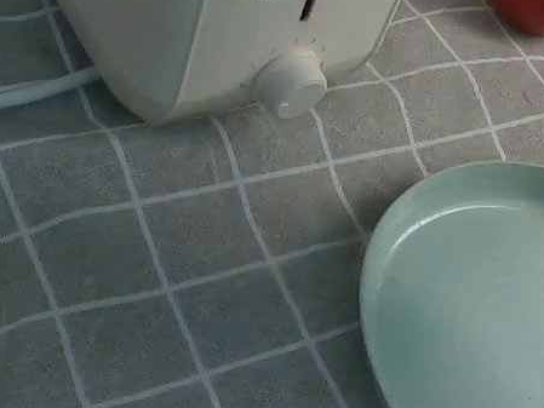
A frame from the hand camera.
Relative to the camera, pixel (192, 205) sits at a depth of 46 cm.
From where the picture was taken, pixel (41, 216) is about 44 cm away.
From the look of it, pixel (121, 168) is 46 cm from the camera.
Pixel (295, 126) appears at a camera distance of 51 cm.
In this image, the depth of pixel (522, 52) is roughly 60 cm.
